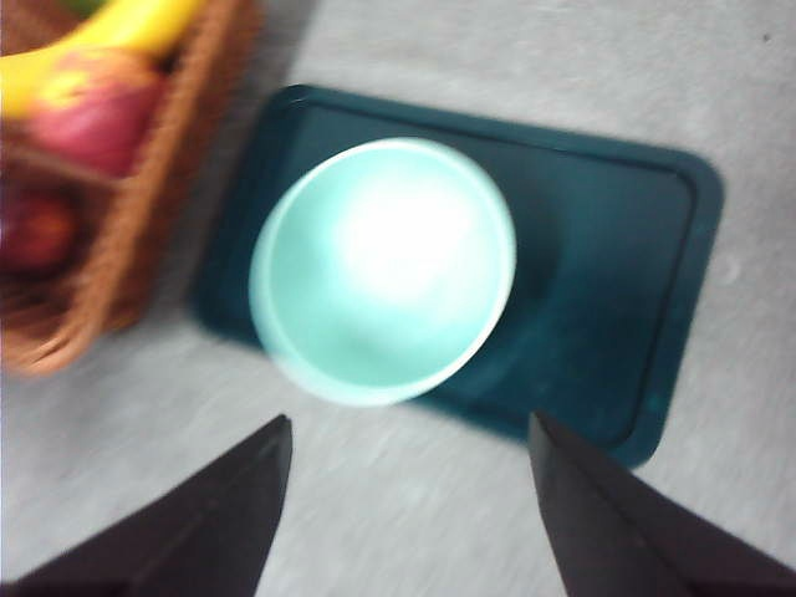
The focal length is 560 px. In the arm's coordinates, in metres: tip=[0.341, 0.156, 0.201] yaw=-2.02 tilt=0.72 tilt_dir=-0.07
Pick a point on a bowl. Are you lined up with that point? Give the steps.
Bowl: pixel (382, 266)
Spot straight below the gripper: (513, 450)
Error right in the picture: about -0.067 m
Error up in the picture: about 0.100 m
Picture right, in the arm's axes = (cos(yaw), sin(yaw)) = (cos(-2.02), sin(-2.02)) = (-0.434, -0.901)
Picture up, in the arm's axes = (-sin(yaw), cos(yaw)) = (0.901, -0.434)
Move = error right * picture right + error up * picture up = -0.067 * (-0.434, -0.901) + 0.100 * (0.901, -0.434) = (0.119, 0.017) m
Goal = tip + move = (0.341, 0.156) + (0.119, 0.017) = (0.460, 0.173) m
Distance to move = sqrt(0.119^2 + 0.017^2) = 0.120 m
Lined up (within 0.02 m)? 0.120 >= 0.02, so no
